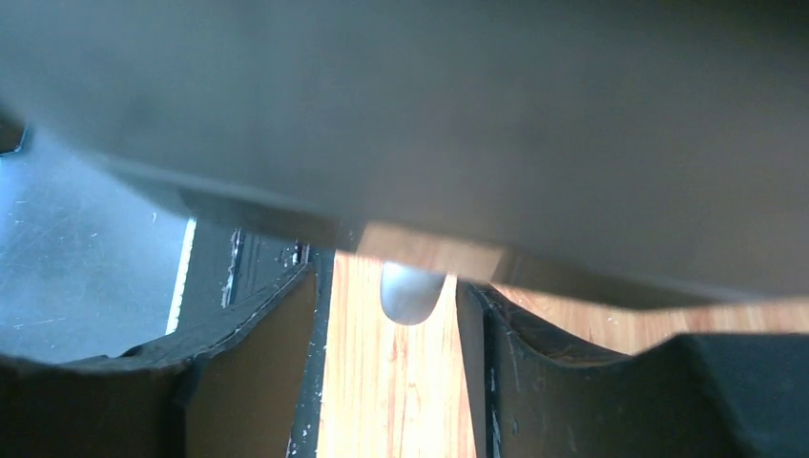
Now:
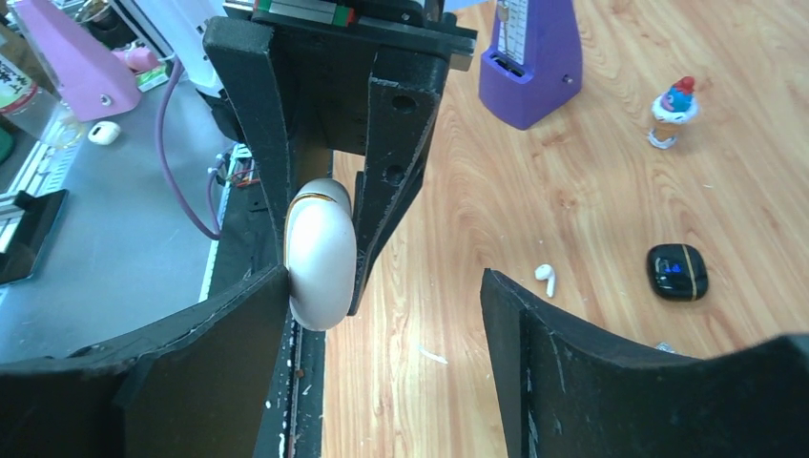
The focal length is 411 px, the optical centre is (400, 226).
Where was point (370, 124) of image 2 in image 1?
moved
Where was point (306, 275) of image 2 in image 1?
moved
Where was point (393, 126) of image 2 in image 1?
moved
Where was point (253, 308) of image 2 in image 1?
on the gripper
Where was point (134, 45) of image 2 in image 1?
out of view
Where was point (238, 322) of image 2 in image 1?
on the gripper
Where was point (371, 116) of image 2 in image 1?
moved
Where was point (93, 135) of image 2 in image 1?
out of view
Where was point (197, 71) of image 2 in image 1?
out of view
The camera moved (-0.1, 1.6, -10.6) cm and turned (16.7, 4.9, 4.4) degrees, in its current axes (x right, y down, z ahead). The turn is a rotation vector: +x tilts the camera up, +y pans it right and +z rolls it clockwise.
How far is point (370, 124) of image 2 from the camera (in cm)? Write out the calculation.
Match in image 1: it moved, so can't triangulate
Estimated depth ≈ 13.1 cm
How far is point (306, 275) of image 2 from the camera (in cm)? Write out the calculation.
Match in image 1: it moved, so can't triangulate
Estimated depth ≈ 14.1 cm
